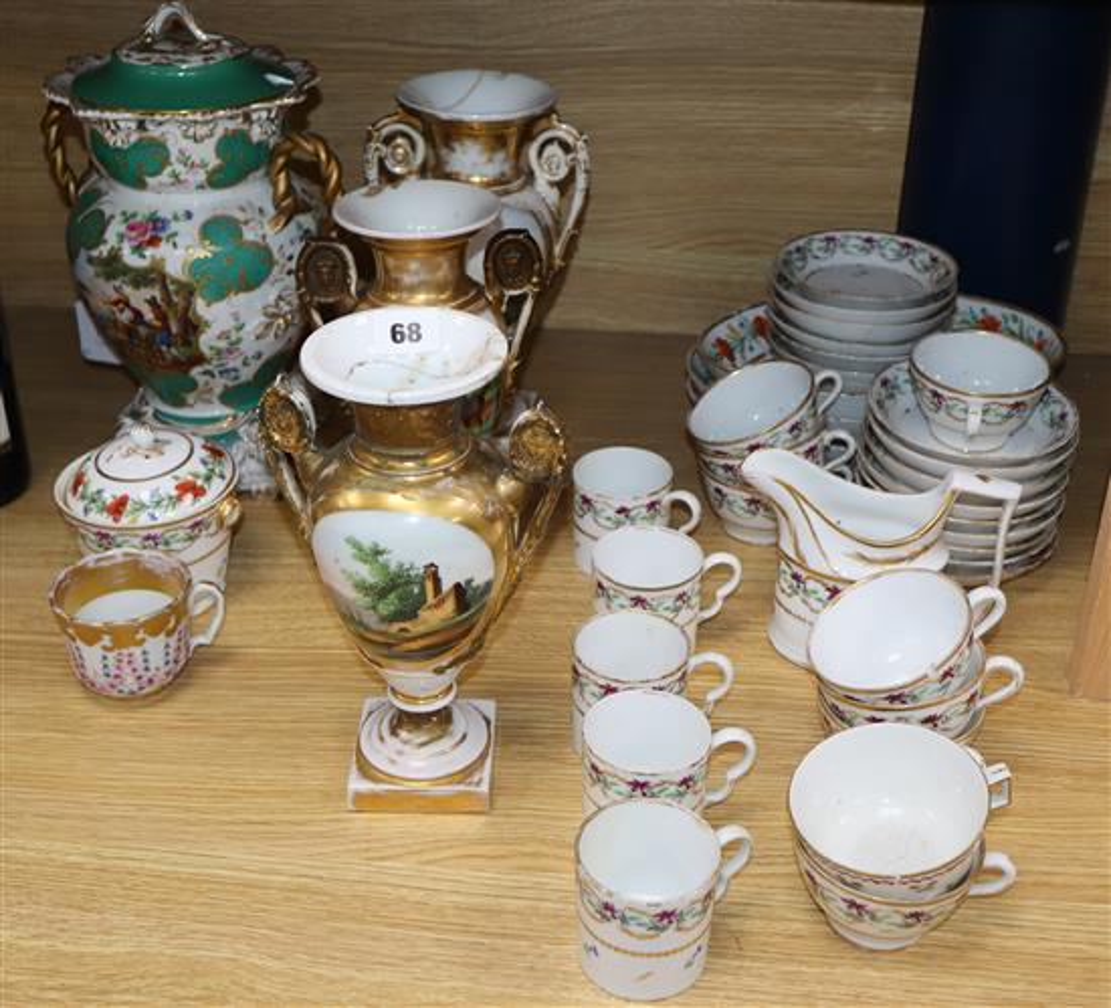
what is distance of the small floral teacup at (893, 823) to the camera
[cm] Looking through the camera, the small floral teacup at (893, 823) is about 116 cm away.
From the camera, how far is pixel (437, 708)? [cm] Seen from the camera, pixel (437, 708) lies at a depth of 120 cm.
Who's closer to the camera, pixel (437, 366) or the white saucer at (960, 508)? Between pixel (437, 366) and the white saucer at (960, 508), the one more in the foreground is pixel (437, 366).
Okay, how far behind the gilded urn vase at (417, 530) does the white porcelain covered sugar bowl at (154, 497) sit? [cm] Behind the gilded urn vase at (417, 530), at a greater camera distance, sits the white porcelain covered sugar bowl at (154, 497), by 21 cm.
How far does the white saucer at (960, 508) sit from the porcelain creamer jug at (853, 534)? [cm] The vector from the porcelain creamer jug at (853, 534) to the white saucer at (960, 508) has a length of 9 cm.
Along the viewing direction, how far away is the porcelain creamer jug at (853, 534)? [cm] The distance between the camera and the porcelain creamer jug at (853, 534) comes out to 126 cm.
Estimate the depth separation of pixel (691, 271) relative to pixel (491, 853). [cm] The depth of pixel (691, 271) exceeds that of pixel (491, 853) by 43 cm.
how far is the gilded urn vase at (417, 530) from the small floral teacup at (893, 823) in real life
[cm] Measured point to point, the small floral teacup at (893, 823) and the gilded urn vase at (417, 530) are 28 cm apart.
